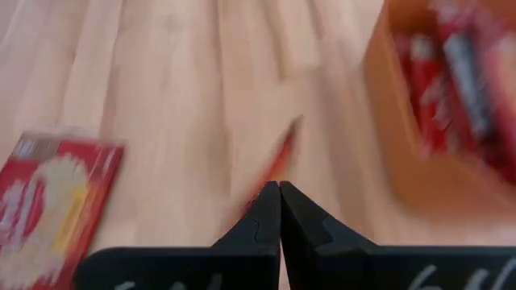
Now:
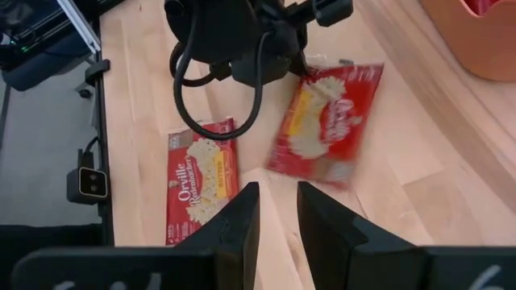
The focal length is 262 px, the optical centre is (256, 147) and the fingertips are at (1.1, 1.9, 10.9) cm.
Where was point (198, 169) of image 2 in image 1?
[42, 199]
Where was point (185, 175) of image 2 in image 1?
[19, 200]
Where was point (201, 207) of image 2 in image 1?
[18, 259]
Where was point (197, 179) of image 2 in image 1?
[33, 212]
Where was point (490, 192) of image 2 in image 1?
out of view
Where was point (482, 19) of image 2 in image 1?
[423, 163]
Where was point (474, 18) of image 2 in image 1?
[417, 160]
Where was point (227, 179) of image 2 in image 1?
[79, 226]
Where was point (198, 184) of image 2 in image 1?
[32, 221]
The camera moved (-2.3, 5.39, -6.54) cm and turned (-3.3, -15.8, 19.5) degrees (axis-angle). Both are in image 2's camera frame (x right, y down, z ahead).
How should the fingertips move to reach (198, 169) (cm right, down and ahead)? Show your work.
Same point in image 1: (42, 199)
Lens distortion: small
With the camera's turn undone = (42, 199) rotated by (3.3, 15.8, -19.5) degrees = (164, 224)
Disparity in y = 224 - 169 = 55 px
Pixels from centre = 224 - 147 = 77 px
Depth = (focal length * move down - pixels from centre * move ahead) / disparity = (262 * 5.39 - 77 * (-6.54)) / 55 = (1412.18 - (-503.58)) / 55 = 1915.76 / 55 = 34.8 cm
Right of the camera = (x - centre x) * depth / focal length = (198 - 256) * 34.8 / 262 = -7.7 cm
Down from the camera = (y - centre y) * depth / focal length = (169 - 147) * 34.8 / 262 = 2.9 cm
From the fingertips = (right, down, depth) - fingertips = (-7.7, 2.9, 34.8) - (1.1, 1.9, 10.9) = (-8.8, 1.0, 23.9) cm
Between the fingers? no
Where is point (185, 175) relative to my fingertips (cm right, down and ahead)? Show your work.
Same point in image 1: (19, 200)
Lens distortion: small
With the camera's turn undone = (19, 200) rotated by (3.3, 15.8, -19.5) degrees = (149, 229)
Disparity in y = 229 - 175 = 54 px
Pixels from centre = 229 - 147 = 82 px
Depth = (focal length * move down - pixels from centre * move ahead) / disparity = (262 * 5.39 - 82 * (-6.54)) / 54 = (1412.18 - (-536.28)) / 54 = 1948.46 / 54 = 36.1 cm
Right of the camera = (x - centre x) * depth / focal length = (185 - 256) * 36.1 / 262 = -9.8 cm
Down from the camera = (y - centre y) * depth / focal length = (175 - 147) * 36.1 / 262 = 3.9 cm
From the fingertips = (right, down, depth) - fingertips = (-9.8, 3.9, 36.1) - (1.1, 1.9, 10.9) = (-10.9, 2.0, 25.2) cm
Between the fingers? no
